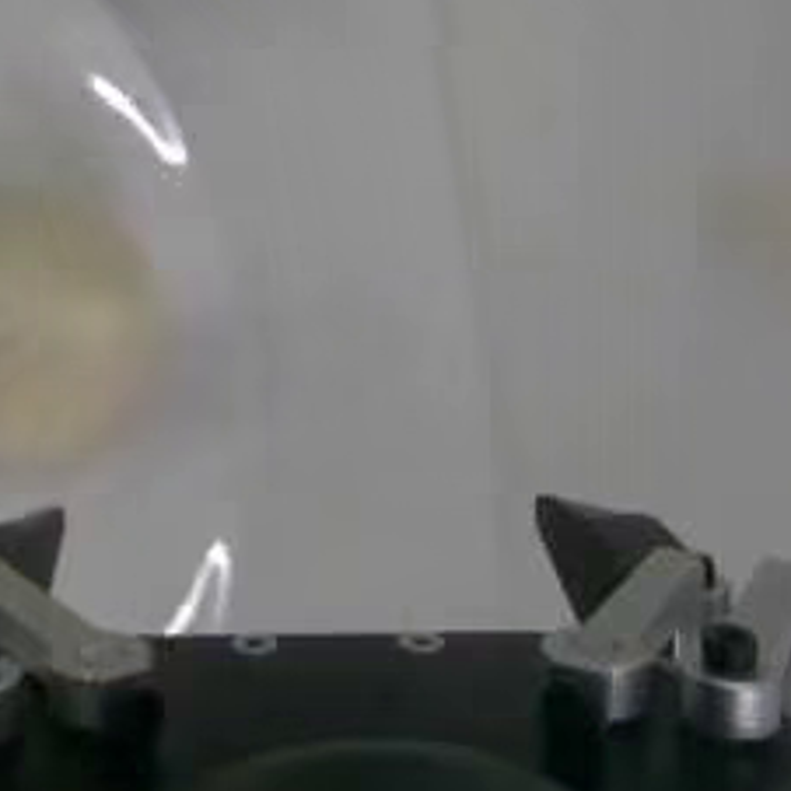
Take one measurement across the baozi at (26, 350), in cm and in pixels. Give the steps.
True size ≈ 8.6 cm
Opposite edges: (26, 187), (26, 467)
Size in the image = 467 − 187 = 280 px
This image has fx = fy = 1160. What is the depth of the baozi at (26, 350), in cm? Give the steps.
Distance = focal length × true size / size in the image = 1160 × 8.6 / 280 = 35.6 cm
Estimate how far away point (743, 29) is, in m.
0.472
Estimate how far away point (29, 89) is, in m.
0.362
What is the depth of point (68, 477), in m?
0.354
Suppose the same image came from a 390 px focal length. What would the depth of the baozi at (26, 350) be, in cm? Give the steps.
Distance = focal length × true size / size in the image = 390 × 8.6 / 280 = 12.0 cm
